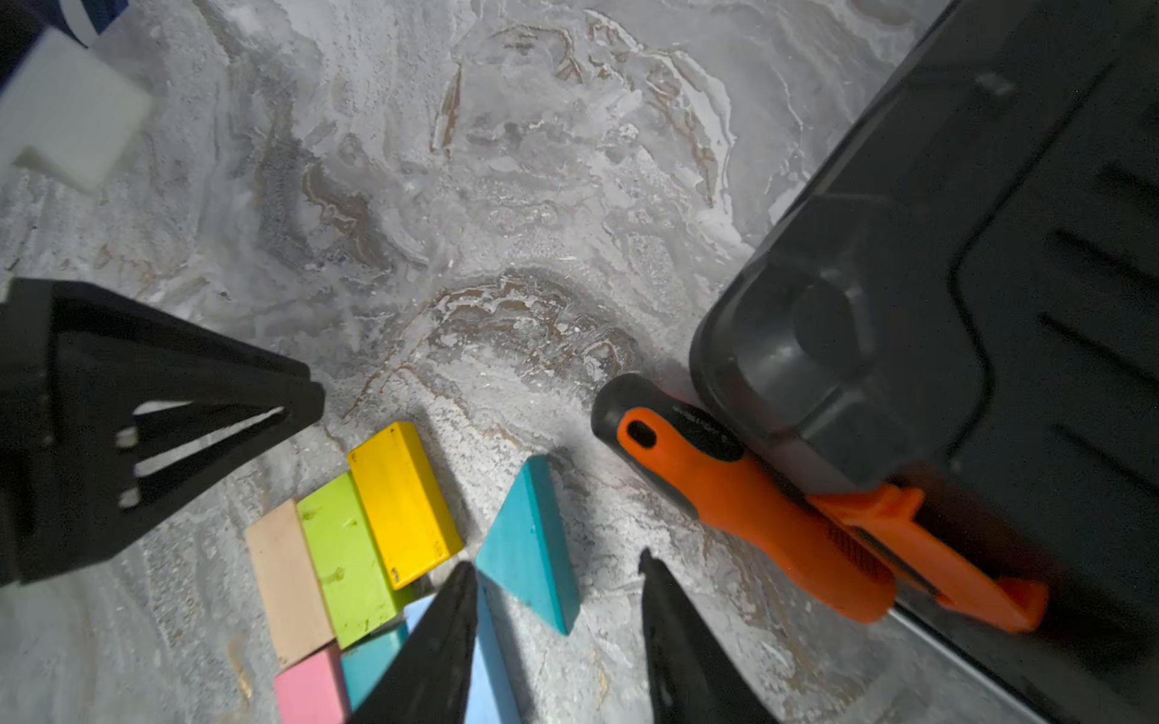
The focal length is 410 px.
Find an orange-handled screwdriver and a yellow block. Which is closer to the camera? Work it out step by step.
Orange-handled screwdriver: pixel (694, 461), depth ≈ 13.4 cm
Yellow block: pixel (416, 534), depth ≈ 16.9 cm
Depths: 13.4 < 16.9
Closer: orange-handled screwdriver
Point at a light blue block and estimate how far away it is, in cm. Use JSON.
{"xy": [489, 697], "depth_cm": 15.0}
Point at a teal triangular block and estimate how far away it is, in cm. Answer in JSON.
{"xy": [525, 559], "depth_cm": 14.1}
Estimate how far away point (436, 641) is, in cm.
6.9
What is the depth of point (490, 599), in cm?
17.1
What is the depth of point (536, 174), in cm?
20.4
